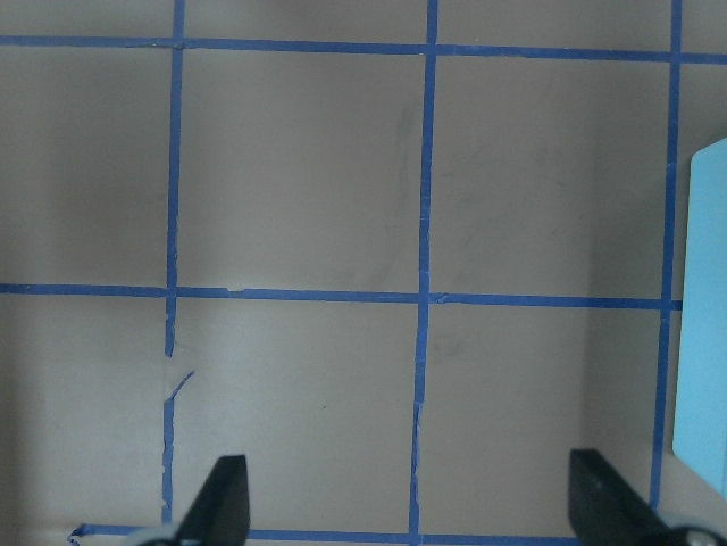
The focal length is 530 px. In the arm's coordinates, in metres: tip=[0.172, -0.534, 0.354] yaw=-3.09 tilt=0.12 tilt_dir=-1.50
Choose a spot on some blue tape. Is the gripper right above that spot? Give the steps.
Blue tape: at (167, 455)
Where the gripper would land: (381, 340)
Offset right in the image ≈ -0.214 m
Offset up in the image ≈ -0.109 m
Image right, in the arm's axes = (cos(yaw), sin(yaw)) = (cos(-3.09), sin(-3.09)) = (-0.999, -0.052)
Image up, in the arm's axes = (-sin(yaw), cos(yaw)) = (0.052, -0.999)
Move = offset right × image right + offset up × image up = -0.214 × (-0.999, -0.052) + (-0.109) × (0.052, -0.999) = (0.208, 0.120) m
Target = tip + move = (0.172, -0.534) + (0.208, 0.120) = (0.380, -0.414) m
Length of the move = √(0.208² + 0.120²) = 0.240 m
Lined up (within 0.02 m)? 0.240 ≥ 0.02, so no
